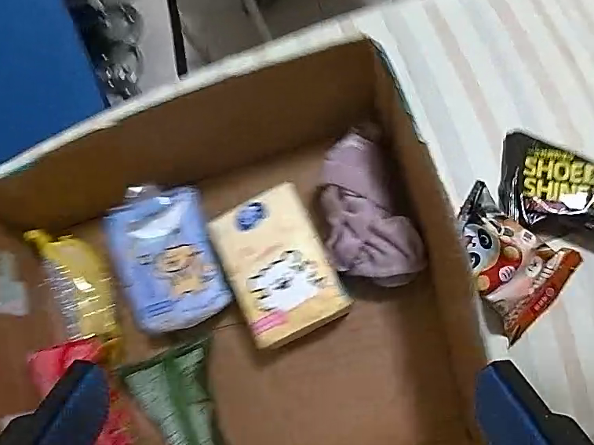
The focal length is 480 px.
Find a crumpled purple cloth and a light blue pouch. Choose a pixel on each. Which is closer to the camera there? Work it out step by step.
Crumpled purple cloth: at (369, 227), depth: about 29.6 cm
Light blue pouch: at (164, 269), depth: about 34.0 cm
Comparison: 29.6 < 34.0
Closer to the camera: crumpled purple cloth
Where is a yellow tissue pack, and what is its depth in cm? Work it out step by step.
Location: (277, 274)
Edge pixels: (244, 201), (308, 333)
Size in the image = sqrt((308 - 244)^2 + (333 - 201)^2) = 147 px
Physical size: about 9.5 cm
Depth = focal length * physical size / size in the image = 480 * 9.5 / 147 = 31.0 cm
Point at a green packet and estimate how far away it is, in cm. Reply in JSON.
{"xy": [184, 415], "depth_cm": 29.3}
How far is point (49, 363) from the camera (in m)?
0.316
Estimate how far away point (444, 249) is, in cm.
25.5
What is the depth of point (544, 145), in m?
0.318
